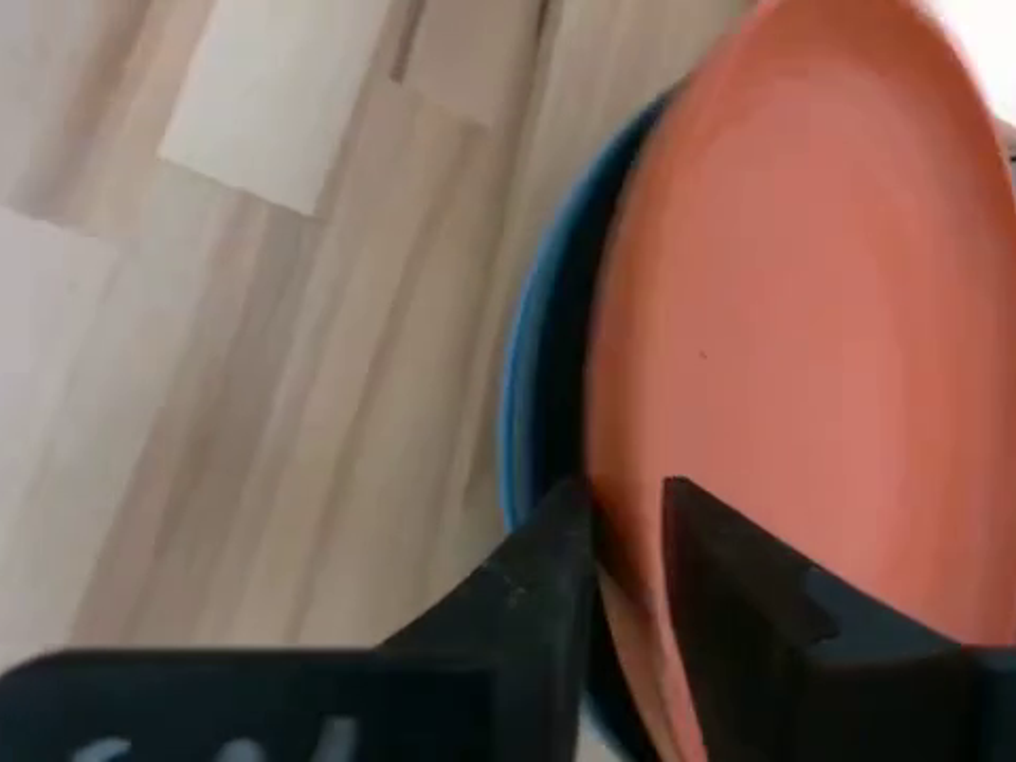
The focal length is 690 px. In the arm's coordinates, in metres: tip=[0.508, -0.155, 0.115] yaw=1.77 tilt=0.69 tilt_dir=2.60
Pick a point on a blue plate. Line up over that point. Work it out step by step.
Blue plate: pixel (540, 403)
Where the gripper would land: (634, 502)
Error right in the picture ≈ -0.008 m
Error up in the picture ≈ 0.017 m
Picture right, in the arm's axes = (cos(yaw), sin(yaw)) = (cos(1.77), sin(1.77)) = (-0.198, 0.980)
Picture up, in the arm's axes = (-sin(yaw), cos(yaw)) = (-0.980, -0.198)
Move = error right × picture right + error up × picture up = -0.008 × (-0.198, 0.980) + 0.017 × (-0.980, -0.198) = (-0.015, -0.011) m
New position = tip + move = (0.508, -0.155) + (-0.015, -0.011) = (0.493, -0.166) m
Distance to move = √((-0.015)² + (-0.011)²) = 0.019 m
Already lined up (within 0.02 m)? 0.019 < 0.02, so yes
